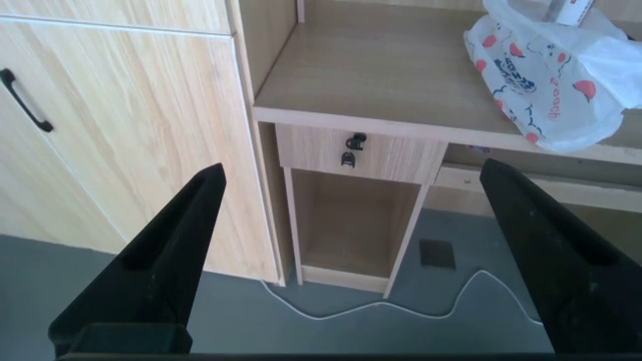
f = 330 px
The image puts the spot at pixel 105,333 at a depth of 6.6 centimeters.
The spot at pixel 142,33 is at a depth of 47.2 centimeters.
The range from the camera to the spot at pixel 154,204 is 78.5 centimeters.
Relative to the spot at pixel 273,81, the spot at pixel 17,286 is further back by 42.6 centimeters.
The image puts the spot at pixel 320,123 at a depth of 54.2 centimeters.
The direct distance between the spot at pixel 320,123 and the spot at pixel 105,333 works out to 49.6 centimeters.
